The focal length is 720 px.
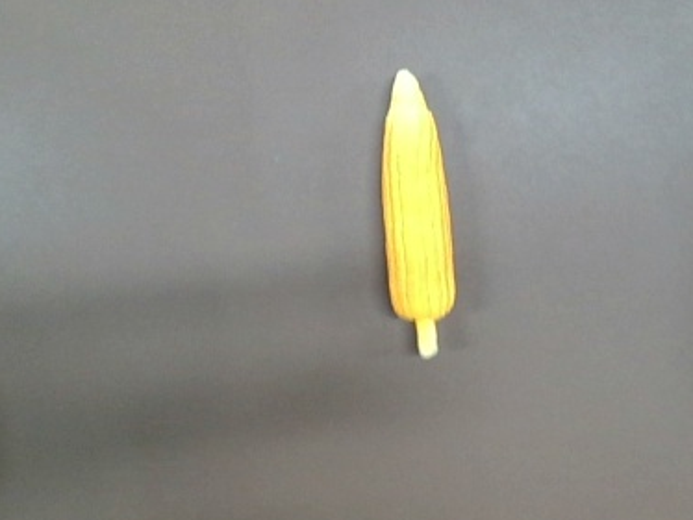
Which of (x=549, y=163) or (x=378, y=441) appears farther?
(x=378, y=441)

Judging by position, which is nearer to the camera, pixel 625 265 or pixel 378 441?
pixel 625 265

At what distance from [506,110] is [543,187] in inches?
2.57

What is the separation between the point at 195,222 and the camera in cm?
57.2

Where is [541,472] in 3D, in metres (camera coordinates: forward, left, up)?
(0.565, -0.159, -0.173)

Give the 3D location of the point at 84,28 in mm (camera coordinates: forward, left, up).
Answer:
(563, 195, 173)

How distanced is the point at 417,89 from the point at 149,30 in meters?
0.208

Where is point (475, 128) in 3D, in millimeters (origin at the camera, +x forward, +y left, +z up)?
(540, -98, 99)

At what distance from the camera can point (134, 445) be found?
1.970ft

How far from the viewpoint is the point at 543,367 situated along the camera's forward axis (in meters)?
0.555

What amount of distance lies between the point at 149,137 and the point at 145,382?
194 millimetres

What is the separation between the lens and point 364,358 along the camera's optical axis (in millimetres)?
571

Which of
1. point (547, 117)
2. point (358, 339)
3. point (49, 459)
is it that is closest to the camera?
point (547, 117)

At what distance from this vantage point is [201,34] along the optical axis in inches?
21.80

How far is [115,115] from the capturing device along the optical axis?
569 millimetres

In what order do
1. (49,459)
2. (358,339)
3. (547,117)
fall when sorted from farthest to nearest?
(49,459), (358,339), (547,117)

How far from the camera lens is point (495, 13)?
52.7 centimetres

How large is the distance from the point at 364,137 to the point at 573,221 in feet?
0.566

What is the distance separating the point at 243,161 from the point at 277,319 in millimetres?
125

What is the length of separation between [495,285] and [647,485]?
0.208 metres

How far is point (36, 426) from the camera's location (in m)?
0.607

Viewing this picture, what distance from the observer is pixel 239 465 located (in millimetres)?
593

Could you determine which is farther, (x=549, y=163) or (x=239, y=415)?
(x=239, y=415)
